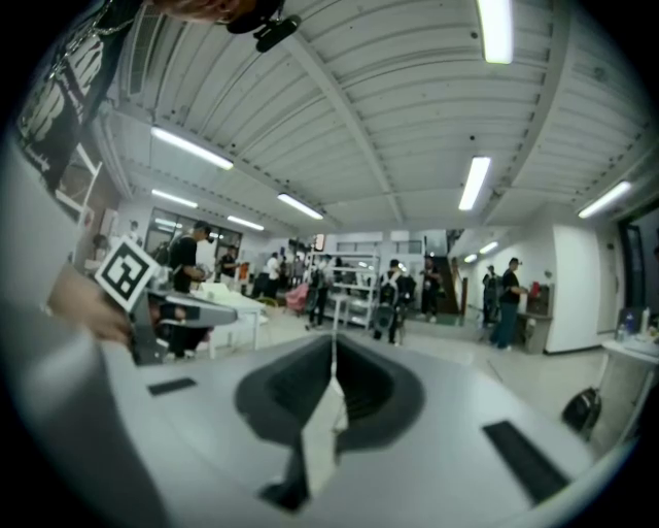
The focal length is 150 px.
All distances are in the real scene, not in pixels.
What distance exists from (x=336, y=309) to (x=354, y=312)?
4.339ft

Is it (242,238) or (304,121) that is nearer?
(304,121)

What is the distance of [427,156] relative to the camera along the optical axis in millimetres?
1692

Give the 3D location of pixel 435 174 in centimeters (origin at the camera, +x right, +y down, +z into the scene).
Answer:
(160.9, -134.6, 201.0)

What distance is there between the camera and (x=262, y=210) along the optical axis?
4373 millimetres

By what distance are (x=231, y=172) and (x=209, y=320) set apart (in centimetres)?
344.7

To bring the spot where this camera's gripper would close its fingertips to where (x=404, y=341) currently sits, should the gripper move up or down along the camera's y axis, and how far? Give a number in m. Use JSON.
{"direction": "down", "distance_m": 1.616}

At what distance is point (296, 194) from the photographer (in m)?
3.265

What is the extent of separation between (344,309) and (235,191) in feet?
14.350

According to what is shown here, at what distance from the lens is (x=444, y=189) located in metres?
2.030

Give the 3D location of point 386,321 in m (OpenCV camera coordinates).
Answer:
(0.924, 1.074, 2.504)

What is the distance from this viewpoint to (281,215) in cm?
462.6

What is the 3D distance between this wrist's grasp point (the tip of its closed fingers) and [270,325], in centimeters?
349.1

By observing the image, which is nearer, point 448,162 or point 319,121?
point 319,121

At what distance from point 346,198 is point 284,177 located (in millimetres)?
1371

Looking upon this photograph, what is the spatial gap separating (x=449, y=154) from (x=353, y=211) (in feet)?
8.593

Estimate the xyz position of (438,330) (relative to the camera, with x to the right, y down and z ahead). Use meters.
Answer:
(2.491, 1.691, 3.080)

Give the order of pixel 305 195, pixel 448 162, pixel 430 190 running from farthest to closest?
1. pixel 305 195
2. pixel 430 190
3. pixel 448 162

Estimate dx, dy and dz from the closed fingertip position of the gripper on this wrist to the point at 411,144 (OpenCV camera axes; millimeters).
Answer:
(1003, -1524, 1481)

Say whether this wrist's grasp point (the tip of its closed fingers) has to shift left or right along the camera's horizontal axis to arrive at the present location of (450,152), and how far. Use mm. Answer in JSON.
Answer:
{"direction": "right", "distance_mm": 1547}

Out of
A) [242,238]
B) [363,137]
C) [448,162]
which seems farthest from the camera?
[242,238]

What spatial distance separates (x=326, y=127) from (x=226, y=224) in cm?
544.6

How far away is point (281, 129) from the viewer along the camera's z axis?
1.571 metres

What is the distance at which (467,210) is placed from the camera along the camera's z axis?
274.9 centimetres

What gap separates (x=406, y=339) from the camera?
2.880m

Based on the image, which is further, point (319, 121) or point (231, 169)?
point (231, 169)

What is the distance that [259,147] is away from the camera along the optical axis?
188.2 centimetres
